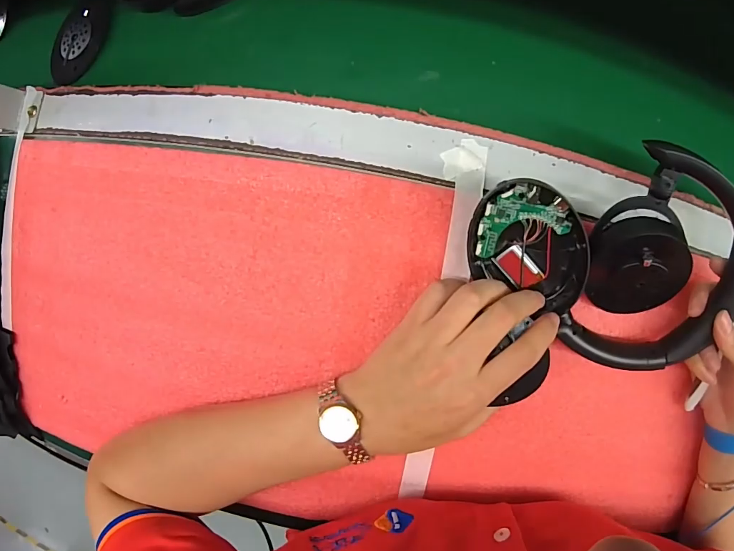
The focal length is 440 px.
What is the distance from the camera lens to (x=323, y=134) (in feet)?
0.956

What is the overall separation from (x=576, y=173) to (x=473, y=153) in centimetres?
7.7

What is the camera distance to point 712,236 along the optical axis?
278 millimetres

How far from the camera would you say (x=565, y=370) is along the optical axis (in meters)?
0.291

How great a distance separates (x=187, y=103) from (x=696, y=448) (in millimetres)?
523

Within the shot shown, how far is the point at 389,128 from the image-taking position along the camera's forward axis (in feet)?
0.945

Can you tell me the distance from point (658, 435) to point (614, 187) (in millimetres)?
214

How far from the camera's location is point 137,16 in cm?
27.9

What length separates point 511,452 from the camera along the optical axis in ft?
0.981

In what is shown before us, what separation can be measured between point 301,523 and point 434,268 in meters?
0.237

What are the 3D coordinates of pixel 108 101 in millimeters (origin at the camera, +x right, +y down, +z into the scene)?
(-220, -144, 299)

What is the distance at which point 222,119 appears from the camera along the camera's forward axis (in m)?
0.295

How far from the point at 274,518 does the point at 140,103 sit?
35.3 cm

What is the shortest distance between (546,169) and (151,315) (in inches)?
12.10

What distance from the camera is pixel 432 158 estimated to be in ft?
0.949

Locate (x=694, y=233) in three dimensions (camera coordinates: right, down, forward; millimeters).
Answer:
(266, -38, 285)

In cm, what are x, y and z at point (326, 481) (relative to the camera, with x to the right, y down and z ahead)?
(-3.5, 15.6, 31.0)

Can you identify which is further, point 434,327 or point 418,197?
point 418,197

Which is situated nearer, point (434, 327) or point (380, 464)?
point (434, 327)

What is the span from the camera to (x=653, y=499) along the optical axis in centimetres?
30.1
